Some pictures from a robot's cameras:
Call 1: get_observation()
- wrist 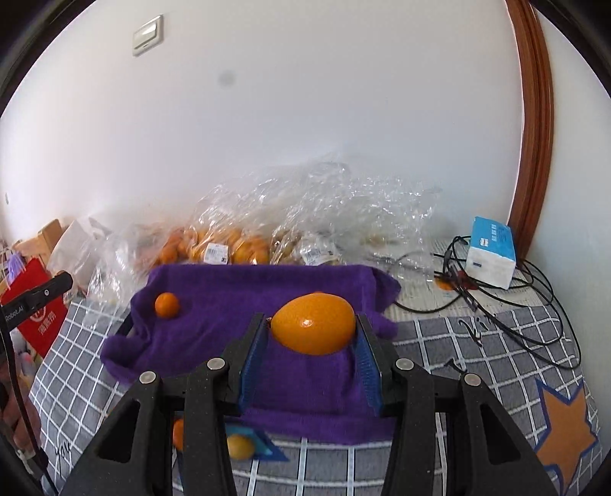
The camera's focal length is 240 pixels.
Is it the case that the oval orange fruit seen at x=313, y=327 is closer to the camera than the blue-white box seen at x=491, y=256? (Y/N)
Y.
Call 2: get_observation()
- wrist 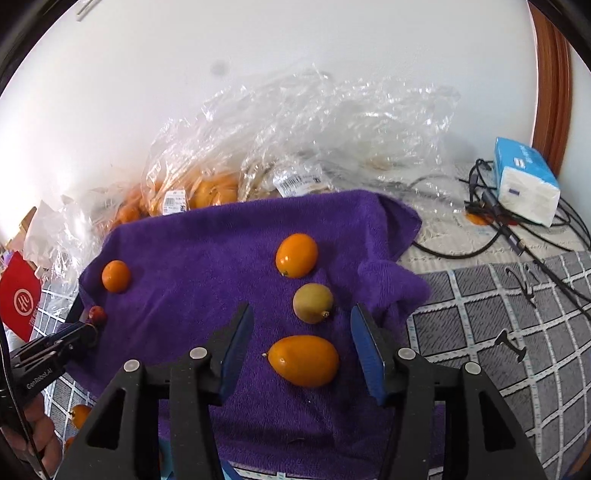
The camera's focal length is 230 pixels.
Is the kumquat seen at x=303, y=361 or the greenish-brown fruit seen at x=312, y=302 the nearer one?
The kumquat.
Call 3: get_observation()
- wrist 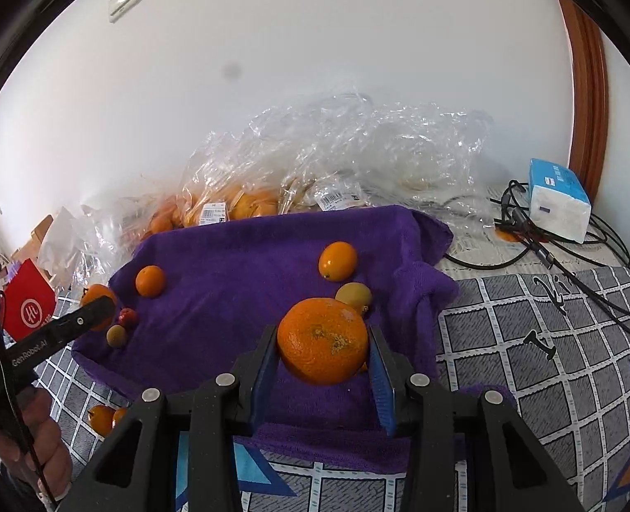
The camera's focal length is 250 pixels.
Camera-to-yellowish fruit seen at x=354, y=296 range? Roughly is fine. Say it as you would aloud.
Eighteen centimetres.
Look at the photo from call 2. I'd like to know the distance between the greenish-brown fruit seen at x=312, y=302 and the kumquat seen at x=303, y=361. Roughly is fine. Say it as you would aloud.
Four centimetres.
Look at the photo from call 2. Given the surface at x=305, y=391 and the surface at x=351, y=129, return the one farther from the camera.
The surface at x=351, y=129.
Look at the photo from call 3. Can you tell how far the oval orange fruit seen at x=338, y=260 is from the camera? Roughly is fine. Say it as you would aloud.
Twenty-two centimetres.
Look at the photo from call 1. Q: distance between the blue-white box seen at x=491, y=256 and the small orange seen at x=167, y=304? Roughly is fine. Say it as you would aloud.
Forty-nine centimetres.
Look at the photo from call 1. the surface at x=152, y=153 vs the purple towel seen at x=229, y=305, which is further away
The surface at x=152, y=153.
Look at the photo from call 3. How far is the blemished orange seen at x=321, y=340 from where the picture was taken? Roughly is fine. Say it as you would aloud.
Ten centimetres.
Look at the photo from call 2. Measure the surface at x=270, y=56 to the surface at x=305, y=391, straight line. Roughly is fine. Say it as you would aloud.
Thirty-six centimetres.
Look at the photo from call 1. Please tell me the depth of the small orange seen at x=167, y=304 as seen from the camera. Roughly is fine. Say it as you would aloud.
Twenty-nine centimetres.
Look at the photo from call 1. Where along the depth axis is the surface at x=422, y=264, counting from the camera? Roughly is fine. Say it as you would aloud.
Thirty-five centimetres.
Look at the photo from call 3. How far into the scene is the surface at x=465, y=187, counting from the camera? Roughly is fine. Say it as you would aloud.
Twenty-eight centimetres.
